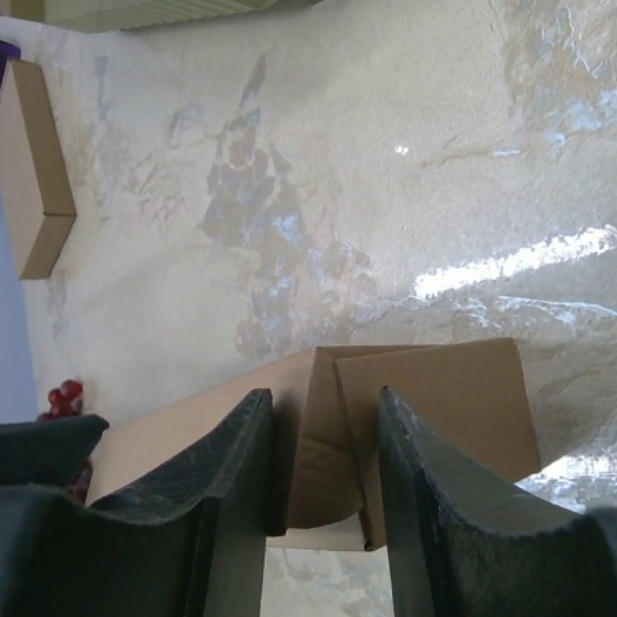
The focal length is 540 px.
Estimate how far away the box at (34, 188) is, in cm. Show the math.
Physical size ≈ 22.2 cm
Endpoints: (8, 62), (51, 268)
Size in the image = √((51 − 8)² + (268 − 62)²) = 210 px
Depth = focal length × physical size / size in the image = 540 × 22.2 / 210 = 57.1 cm
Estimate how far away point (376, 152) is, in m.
0.245
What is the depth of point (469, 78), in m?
0.208
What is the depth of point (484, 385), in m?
0.183
